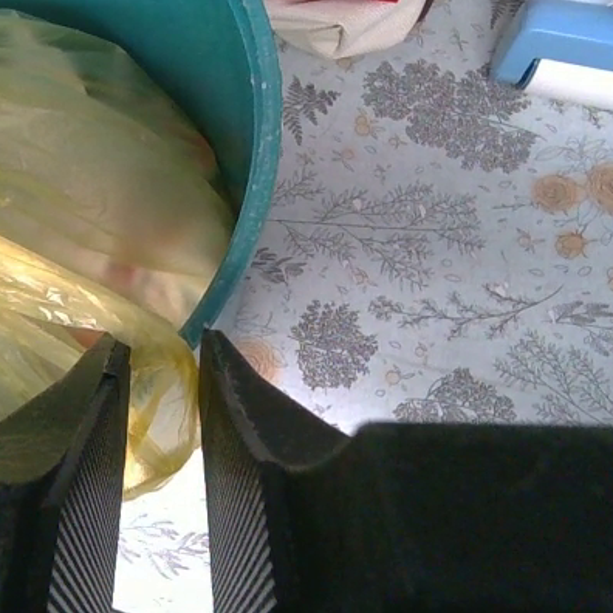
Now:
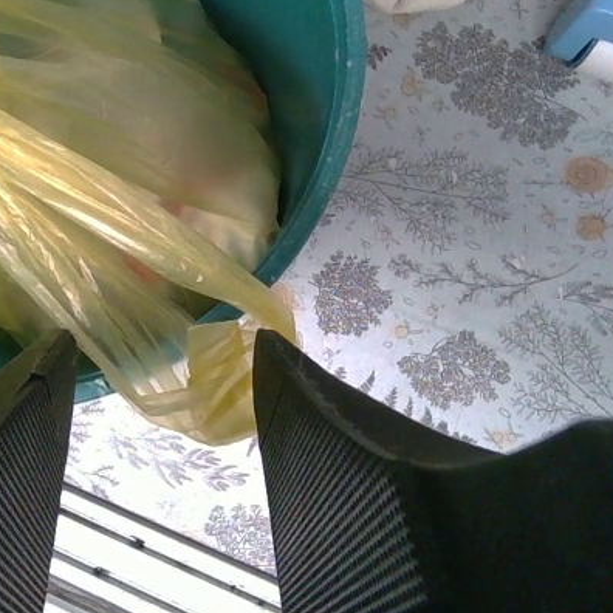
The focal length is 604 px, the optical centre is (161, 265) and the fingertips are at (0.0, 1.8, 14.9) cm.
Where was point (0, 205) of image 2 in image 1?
out of view
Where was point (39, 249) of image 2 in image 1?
out of view
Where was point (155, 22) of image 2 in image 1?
[78, 75]
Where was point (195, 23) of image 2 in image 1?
[127, 78]
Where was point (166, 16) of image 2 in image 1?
[91, 70]
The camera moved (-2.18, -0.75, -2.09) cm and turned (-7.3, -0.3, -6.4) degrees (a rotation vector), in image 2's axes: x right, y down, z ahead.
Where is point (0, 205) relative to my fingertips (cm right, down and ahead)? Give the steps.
Match in image 1: out of view, so can't triangulate
Depth by eye ≈ 15.7 cm
Right of the camera = (x - centre x) × depth / focal length = (0 - 161) × 15.7 / 604 = -4.2 cm
Down from the camera = (y - centre y) × depth / focal length = (205 - 265) × 15.7 / 604 = -1.6 cm
From the fingertips = (right, down, depth) - fingertips = (-4.2, -1.6, 15.7) - (0.0, 1.8, 14.9) = (-4.2, -3.4, 0.8) cm
Would closing now pinch that exact spot? no
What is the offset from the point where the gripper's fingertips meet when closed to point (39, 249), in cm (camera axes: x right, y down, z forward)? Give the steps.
Match in image 1: out of view, so can't triangulate
Depth by eye ≈ 15.9 cm
Right of the camera = (x - centre x) × depth / focal length = (39 - 161) × 15.9 / 604 = -3.2 cm
Down from the camera = (y - centre y) × depth / focal length = (249 - 265) × 15.9 / 604 = -0.4 cm
From the fingertips = (right, down, depth) - fingertips = (-3.2, -0.4, 15.9) - (0.0, 1.8, 14.9) = (-3.2, -2.2, 1.0) cm
Would closing now pinch that exact spot? no
